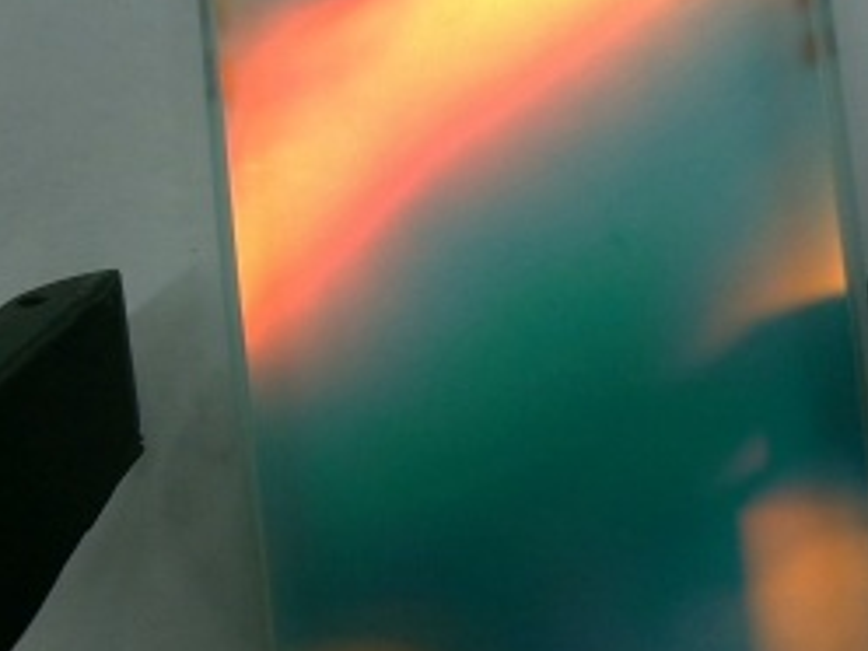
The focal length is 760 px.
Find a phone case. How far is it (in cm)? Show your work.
Position in the image: (544, 278)
Endpoints: (225, 269), (849, 214)
Span in pixels = √((849 - 225)² + (269 - 214)²) = 626 px
Physical span ≈ 8.2 cm
Distance = focal length · physical span / span in pixels = 760 · 8.2 / 626 = 10.0 cm
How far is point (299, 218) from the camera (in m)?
0.101
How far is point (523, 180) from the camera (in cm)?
10.0
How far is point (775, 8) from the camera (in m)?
0.099
